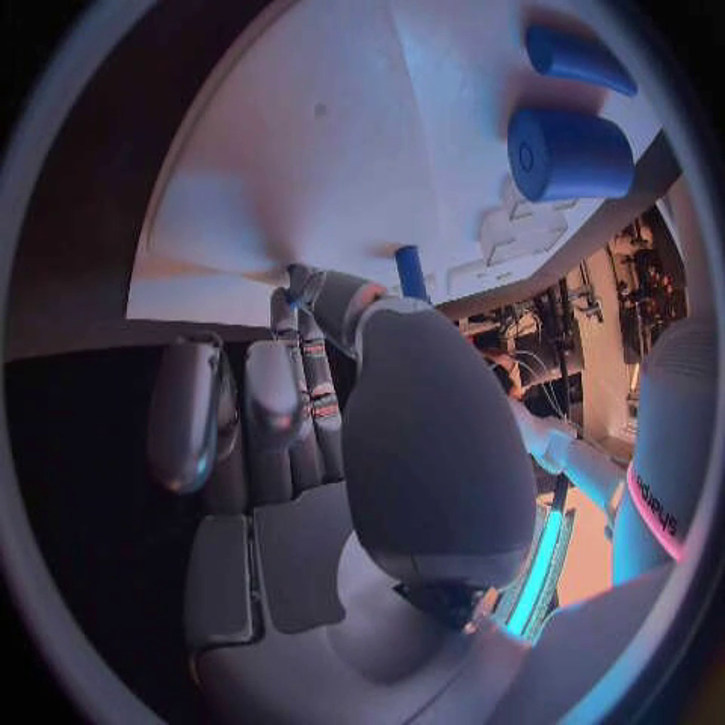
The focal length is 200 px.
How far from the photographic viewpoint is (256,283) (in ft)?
0.458

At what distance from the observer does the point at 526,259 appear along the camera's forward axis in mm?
182

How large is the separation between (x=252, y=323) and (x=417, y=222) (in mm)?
214

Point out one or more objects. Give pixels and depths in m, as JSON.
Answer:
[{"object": "peg", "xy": [408, 271], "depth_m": 0.121}]

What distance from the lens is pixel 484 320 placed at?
55.06 inches

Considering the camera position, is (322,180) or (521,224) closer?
(322,180)

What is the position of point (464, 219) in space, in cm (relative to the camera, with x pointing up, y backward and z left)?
(7.8, -11.5, -7.4)

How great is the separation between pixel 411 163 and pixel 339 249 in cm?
5.9

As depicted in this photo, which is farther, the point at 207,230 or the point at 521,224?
the point at 521,224

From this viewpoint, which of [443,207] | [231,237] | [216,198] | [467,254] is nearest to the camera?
[216,198]

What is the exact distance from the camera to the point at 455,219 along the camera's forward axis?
114 mm

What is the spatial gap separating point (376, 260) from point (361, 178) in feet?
0.232

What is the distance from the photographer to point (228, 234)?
2.95 inches

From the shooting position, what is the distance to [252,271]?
0.360 feet

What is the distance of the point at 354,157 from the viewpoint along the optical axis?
0.061 m

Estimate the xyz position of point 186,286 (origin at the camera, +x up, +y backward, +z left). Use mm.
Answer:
(41, -106, 114)

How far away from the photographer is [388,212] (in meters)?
0.095
